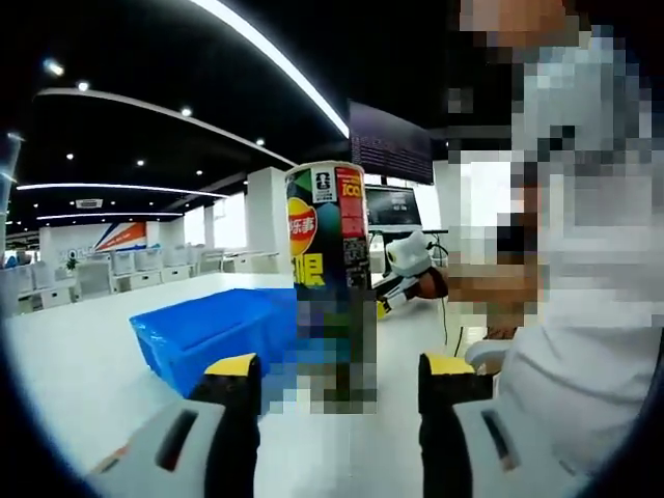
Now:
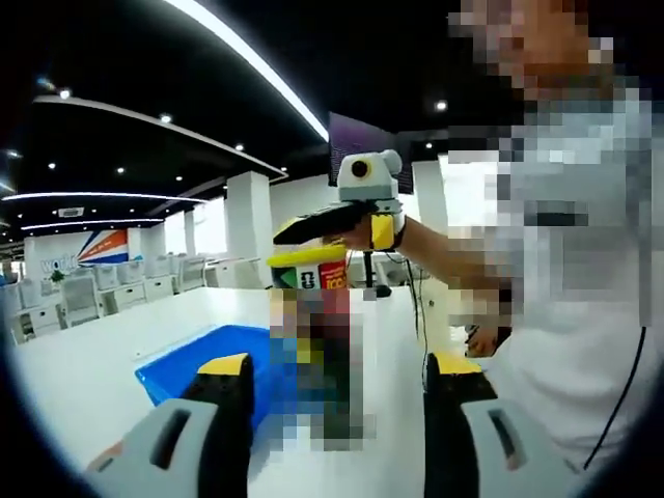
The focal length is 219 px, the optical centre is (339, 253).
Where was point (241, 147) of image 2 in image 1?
[261, 142]
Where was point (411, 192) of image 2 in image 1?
[431, 183]
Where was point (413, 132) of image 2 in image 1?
[432, 130]
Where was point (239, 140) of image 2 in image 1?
[259, 135]
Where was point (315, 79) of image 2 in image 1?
[334, 75]
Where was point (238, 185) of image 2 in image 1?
[258, 180]
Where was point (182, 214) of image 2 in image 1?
[201, 209]
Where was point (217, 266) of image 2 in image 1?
[235, 258]
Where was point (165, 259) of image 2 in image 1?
[183, 249]
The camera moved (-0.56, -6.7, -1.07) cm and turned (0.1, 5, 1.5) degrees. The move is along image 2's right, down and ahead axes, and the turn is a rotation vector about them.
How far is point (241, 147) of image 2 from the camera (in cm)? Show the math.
In image 1: (261, 142)
Lens distortion: too large to triangulate
Estimated depth ≈ 312.9 cm
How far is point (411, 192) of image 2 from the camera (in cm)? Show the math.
In image 1: (431, 183)
Lens distortion: too large to triangulate
Estimated depth ≈ 123.1 cm
